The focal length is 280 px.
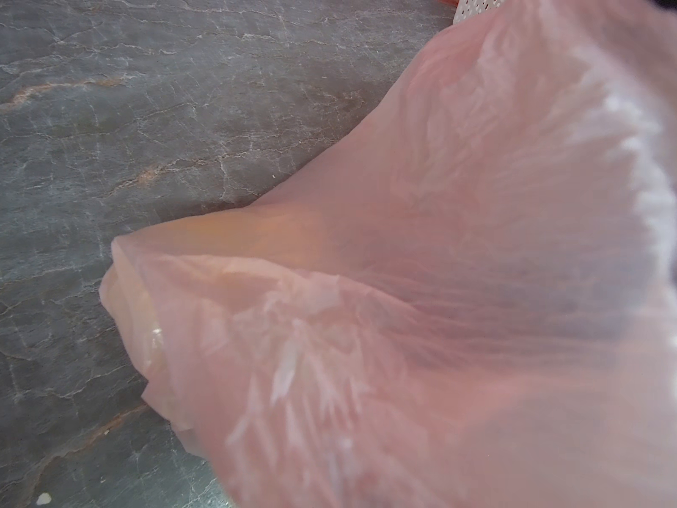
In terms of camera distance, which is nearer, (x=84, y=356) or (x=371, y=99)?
(x=84, y=356)

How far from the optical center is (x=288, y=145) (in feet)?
1.024

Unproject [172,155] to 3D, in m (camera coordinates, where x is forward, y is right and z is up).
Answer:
(0.268, -0.153, 0.085)

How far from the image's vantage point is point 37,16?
10.76 inches

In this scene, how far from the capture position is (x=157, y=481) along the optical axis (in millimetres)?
191

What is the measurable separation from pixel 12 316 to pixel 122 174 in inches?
4.72

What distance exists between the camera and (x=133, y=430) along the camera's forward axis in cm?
19.6

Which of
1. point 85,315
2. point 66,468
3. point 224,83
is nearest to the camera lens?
point 66,468

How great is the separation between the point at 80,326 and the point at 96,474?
0.295ft

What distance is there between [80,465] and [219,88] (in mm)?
317

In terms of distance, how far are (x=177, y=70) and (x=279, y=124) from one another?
0.369ft

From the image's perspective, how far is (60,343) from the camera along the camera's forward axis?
0.200 m

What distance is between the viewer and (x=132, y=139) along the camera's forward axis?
0.262 m

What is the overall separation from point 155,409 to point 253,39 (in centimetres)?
37.5

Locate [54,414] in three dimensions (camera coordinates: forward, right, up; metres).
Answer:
(0.187, -0.181, -0.095)

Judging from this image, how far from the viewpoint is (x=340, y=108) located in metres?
0.355

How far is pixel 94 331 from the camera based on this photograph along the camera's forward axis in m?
0.208

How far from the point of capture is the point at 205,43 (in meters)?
0.323

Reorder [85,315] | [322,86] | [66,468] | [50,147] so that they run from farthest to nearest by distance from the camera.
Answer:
[322,86] → [50,147] → [85,315] → [66,468]

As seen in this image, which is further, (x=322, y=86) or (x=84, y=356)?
(x=322, y=86)

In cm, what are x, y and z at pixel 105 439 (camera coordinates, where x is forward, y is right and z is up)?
(19.1, -15.1, -11.3)

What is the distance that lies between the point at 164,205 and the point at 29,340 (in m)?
0.121

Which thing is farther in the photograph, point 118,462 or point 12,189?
point 12,189
